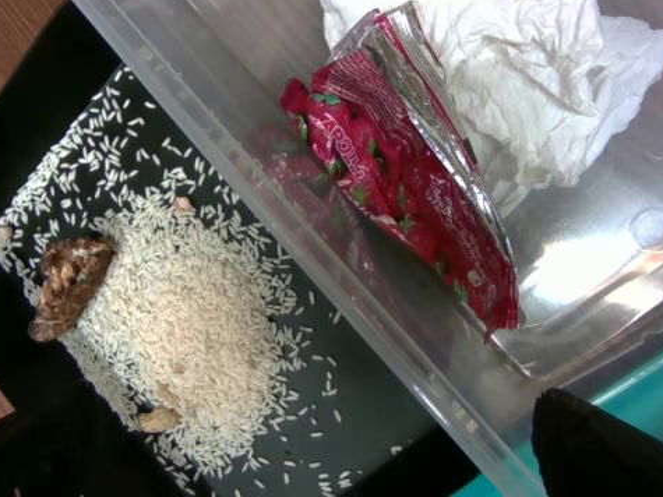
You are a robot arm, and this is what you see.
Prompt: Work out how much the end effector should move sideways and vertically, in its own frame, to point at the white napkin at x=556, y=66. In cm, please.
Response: Shift 8.6 cm right and 5.9 cm up.

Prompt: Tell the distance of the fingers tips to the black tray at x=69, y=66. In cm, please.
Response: Roughly 22.1 cm.

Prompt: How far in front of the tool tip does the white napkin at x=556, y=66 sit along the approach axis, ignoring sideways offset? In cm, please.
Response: 10.5 cm.

